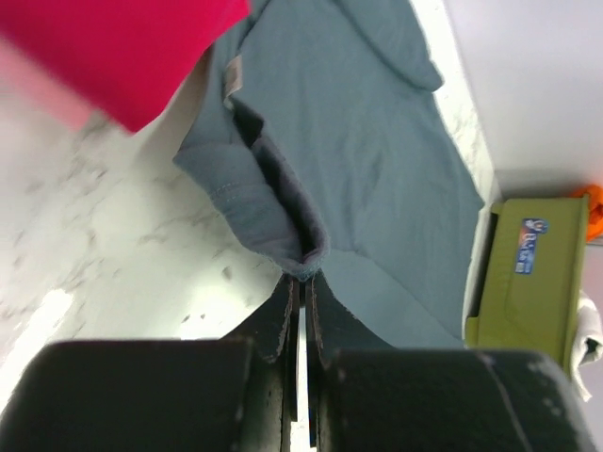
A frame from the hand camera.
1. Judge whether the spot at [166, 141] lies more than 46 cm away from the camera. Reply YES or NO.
NO
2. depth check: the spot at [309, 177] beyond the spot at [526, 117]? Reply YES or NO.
NO
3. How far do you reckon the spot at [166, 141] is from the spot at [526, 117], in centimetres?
65.6
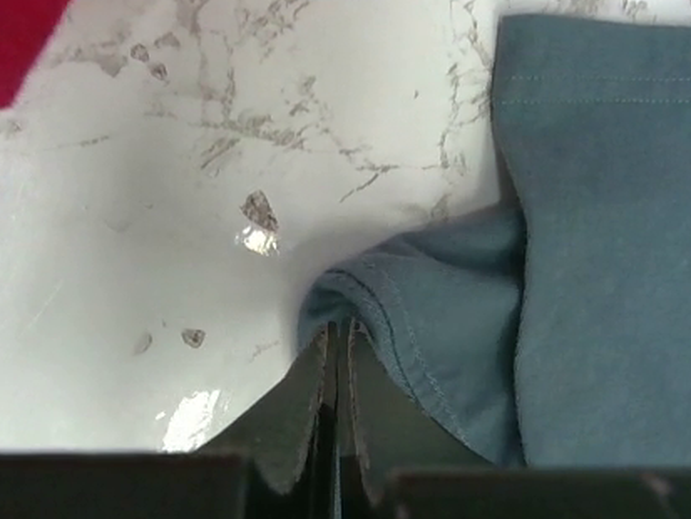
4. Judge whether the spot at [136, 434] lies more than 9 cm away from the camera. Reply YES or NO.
YES
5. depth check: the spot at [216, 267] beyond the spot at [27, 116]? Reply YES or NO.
YES
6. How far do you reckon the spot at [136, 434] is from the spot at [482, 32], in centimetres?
13.1
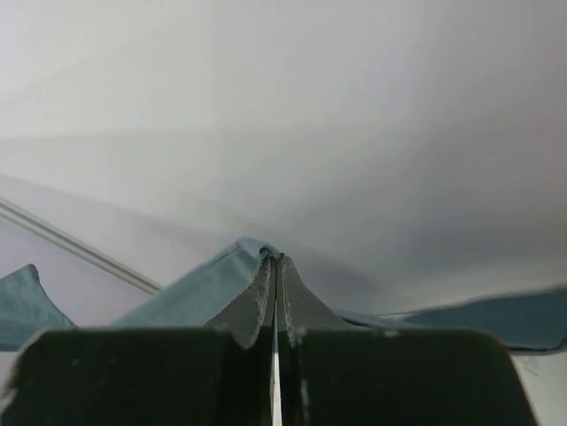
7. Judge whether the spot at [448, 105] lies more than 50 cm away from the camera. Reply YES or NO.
NO
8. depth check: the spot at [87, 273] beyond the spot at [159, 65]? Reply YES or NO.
YES
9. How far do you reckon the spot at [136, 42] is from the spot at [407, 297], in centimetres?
57.5
